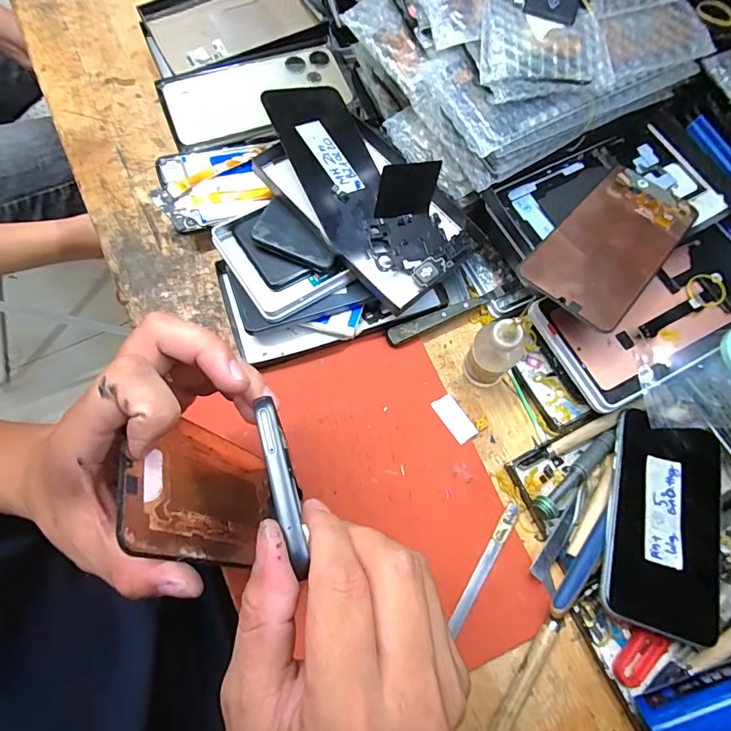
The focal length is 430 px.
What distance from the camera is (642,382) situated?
318mm

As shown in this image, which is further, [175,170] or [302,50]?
[302,50]

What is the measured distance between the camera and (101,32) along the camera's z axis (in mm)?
471

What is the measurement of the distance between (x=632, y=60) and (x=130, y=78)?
0.467 meters

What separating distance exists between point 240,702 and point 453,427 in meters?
0.234

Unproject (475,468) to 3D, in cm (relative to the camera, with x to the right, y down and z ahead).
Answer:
(8.6, 8.0, 33.8)

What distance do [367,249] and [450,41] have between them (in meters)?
0.149

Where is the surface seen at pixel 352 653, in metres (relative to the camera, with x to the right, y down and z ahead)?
(-0.004, 0.093, 0.140)

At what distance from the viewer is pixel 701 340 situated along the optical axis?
333 mm

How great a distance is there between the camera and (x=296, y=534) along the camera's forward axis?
0.167m

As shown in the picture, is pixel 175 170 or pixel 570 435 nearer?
pixel 570 435

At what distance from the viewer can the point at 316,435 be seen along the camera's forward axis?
0.343 meters

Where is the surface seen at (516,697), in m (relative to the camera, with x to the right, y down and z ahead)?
(0.099, 0.217, 0.282)

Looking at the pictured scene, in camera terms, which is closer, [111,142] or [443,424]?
[443,424]

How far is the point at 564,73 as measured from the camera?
0.908 ft

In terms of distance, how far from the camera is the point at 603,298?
0.943 feet

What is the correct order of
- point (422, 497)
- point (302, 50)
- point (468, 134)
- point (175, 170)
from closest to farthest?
point (468, 134) → point (422, 497) → point (175, 170) → point (302, 50)

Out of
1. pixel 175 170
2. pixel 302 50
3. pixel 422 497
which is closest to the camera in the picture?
pixel 422 497

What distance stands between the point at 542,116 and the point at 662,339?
186 millimetres

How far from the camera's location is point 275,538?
0.159 m

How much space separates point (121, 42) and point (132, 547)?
548mm

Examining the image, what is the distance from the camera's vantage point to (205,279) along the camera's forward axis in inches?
15.18

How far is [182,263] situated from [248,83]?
0.192 m
